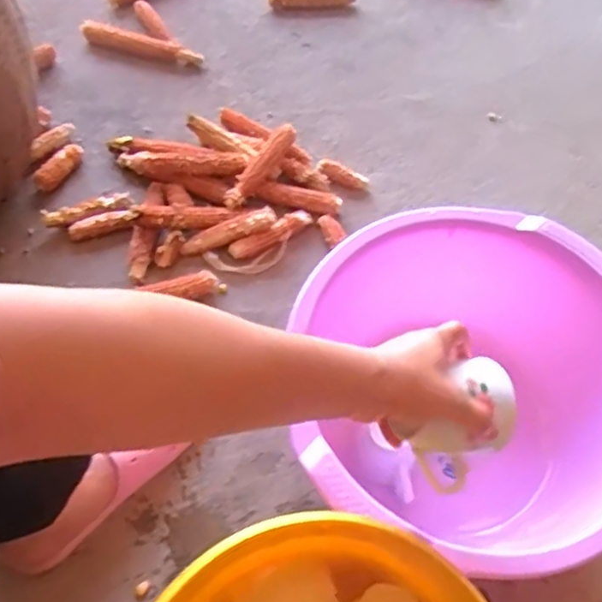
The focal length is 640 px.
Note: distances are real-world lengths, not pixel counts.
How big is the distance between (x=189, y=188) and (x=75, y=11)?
0.468 m

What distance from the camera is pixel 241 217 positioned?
0.854m

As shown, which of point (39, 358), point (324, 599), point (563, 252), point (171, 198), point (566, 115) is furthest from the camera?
point (566, 115)

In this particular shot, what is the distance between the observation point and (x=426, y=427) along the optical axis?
0.453 meters

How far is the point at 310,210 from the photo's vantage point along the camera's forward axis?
0.893 m

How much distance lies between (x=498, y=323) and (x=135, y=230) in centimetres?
48.6

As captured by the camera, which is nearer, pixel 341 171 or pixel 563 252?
pixel 563 252

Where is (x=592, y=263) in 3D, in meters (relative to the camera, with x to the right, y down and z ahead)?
(0.307, -0.040, 0.660)

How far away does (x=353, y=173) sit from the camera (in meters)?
0.935

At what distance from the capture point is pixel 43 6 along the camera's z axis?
1.136 m

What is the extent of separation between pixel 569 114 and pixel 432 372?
0.798m

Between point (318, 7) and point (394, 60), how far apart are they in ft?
0.594

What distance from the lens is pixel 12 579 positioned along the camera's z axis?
67.1 centimetres

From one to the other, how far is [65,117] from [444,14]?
683mm

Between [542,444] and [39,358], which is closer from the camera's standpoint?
[39,358]

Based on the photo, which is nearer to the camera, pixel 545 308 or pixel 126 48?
pixel 545 308

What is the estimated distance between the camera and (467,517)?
27.50 inches

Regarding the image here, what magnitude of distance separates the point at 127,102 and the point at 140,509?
0.620m

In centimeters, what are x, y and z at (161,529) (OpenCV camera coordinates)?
(-14.5, 23.9, 70.1)

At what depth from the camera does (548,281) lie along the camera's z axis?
0.682m

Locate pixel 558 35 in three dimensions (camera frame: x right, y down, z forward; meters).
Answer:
(0.472, -0.486, 1.124)

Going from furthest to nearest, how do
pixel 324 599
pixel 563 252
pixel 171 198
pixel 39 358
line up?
pixel 171 198
pixel 563 252
pixel 324 599
pixel 39 358

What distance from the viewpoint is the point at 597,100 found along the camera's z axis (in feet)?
3.453
